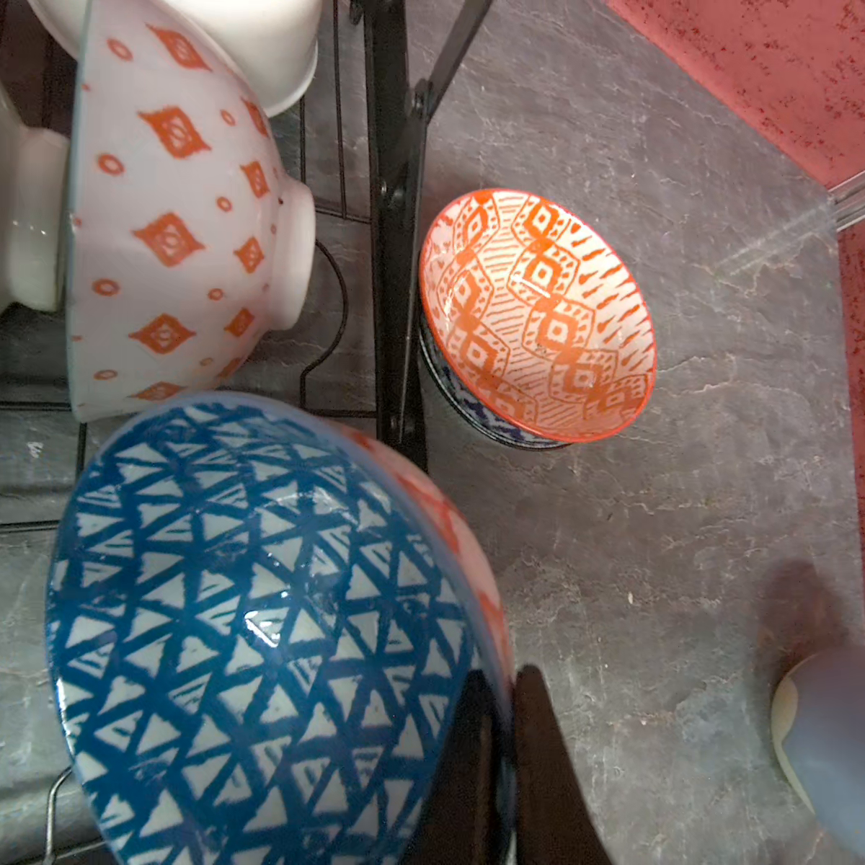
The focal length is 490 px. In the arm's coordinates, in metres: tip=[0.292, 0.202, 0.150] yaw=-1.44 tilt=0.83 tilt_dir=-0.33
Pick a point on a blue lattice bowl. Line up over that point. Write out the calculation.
Blue lattice bowl: at (260, 620)
Where the gripper would land: (417, 657)
Gap right in the picture ≈ -0.038 m
Gap up in the picture ≈ 0.008 m
Picture right, in the arm's axes = (cos(yaw), sin(yaw)) = (cos(-1.44), sin(-1.44)) = (0.130, -0.991)
Picture up, in the arm's axes = (-sin(yaw), cos(yaw)) = (0.991, 0.130)
Move = gap right * picture right + gap up * picture up = -0.038 * (0.130, -0.991) + 0.008 * (0.991, 0.130) = (0.003, 0.039) m
Goal = tip + move = (0.292, 0.202) + (0.003, 0.039) = (0.295, 0.241) m
Length of the move = sqrt(0.003^2 + 0.039^2) = 0.039 m
Already lined up (within 0.02 m)? 0.039 >= 0.02, so no
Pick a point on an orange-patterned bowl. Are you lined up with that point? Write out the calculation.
Orange-patterned bowl: at (538, 314)
Where the gripper would land: (417, 657)
Gap right in the picture ≈ 0.084 m
Gap up in the picture ≈ 0.143 m
Picture right, in the arm's axes = (cos(yaw), sin(yaw)) = (cos(-1.44), sin(-1.44)) = (0.130, -0.991)
Picture up, in the arm's axes = (-sin(yaw), cos(yaw)) = (0.991, 0.130)
Move = gap right * picture right + gap up * picture up = 0.084 * (0.130, -0.991) + 0.143 * (0.991, 0.130) = (0.153, -0.065) m
Goal = tip + move = (0.292, 0.202) + (0.153, -0.065) = (0.445, 0.137) m
Length of the move = sqrt(0.153^2 + (-0.065)^2) = 0.166 m
Lined up (within 0.02 m)? 0.166 >= 0.02, so no
